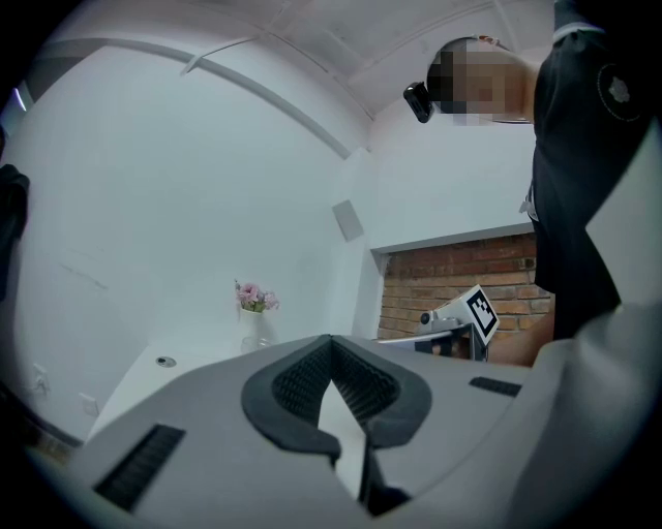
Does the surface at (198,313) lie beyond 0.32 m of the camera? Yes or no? Yes.
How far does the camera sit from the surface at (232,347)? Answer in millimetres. 505 mm.
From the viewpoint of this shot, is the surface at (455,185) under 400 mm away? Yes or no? No.
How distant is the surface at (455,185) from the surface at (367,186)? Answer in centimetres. 51.4 cm.
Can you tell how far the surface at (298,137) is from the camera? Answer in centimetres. 78.3 cm.
